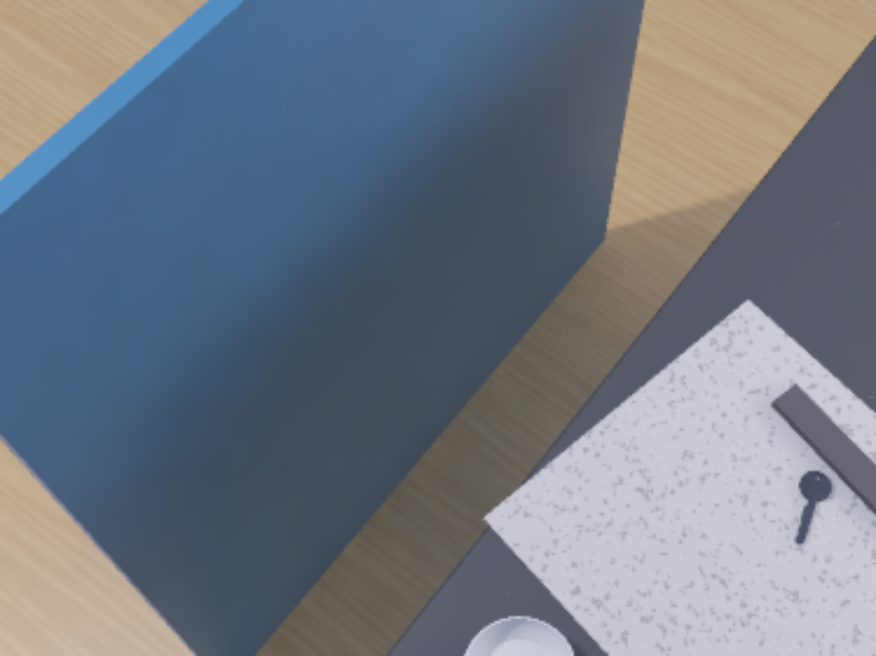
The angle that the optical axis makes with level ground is 61°.
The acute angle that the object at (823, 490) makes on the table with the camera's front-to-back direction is 36°.
